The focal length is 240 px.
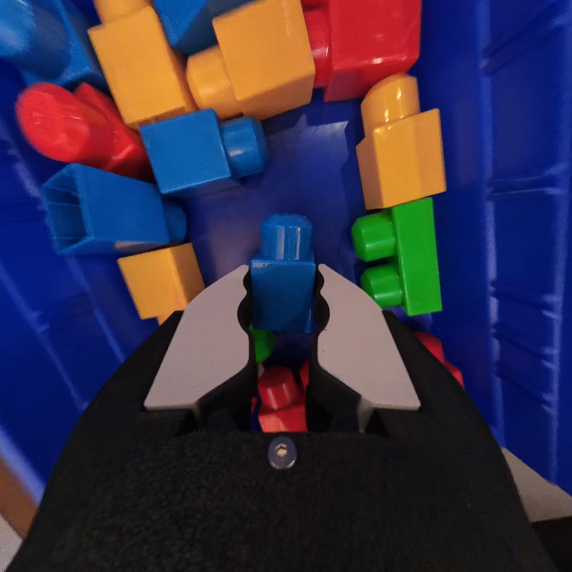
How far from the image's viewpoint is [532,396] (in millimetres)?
112

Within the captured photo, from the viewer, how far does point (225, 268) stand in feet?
0.545

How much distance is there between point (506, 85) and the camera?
86 mm

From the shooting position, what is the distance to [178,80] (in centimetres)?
11.1

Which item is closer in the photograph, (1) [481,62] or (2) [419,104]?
(1) [481,62]

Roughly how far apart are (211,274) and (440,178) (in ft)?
0.474

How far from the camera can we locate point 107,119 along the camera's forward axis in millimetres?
108

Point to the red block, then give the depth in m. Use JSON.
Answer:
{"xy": [282, 402], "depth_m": 0.162}

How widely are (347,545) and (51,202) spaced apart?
15.6cm

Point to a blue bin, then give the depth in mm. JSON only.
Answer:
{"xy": [526, 247], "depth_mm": 95}

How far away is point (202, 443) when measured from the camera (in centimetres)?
5.0

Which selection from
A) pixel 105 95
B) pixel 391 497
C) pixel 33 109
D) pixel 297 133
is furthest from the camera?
pixel 297 133

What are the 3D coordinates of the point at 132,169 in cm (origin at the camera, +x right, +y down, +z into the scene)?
(-7.8, -6.0, 12.3)

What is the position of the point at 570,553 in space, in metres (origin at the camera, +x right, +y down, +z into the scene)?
(0.280, 0.264, 0.236)

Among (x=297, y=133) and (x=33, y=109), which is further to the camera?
(x=297, y=133)

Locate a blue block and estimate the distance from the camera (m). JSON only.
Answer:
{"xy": [283, 278], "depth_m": 0.114}

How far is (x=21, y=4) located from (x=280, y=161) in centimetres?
11.1

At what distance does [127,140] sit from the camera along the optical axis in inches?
4.36

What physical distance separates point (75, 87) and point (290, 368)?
19.9 centimetres

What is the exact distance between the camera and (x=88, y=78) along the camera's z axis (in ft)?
0.351
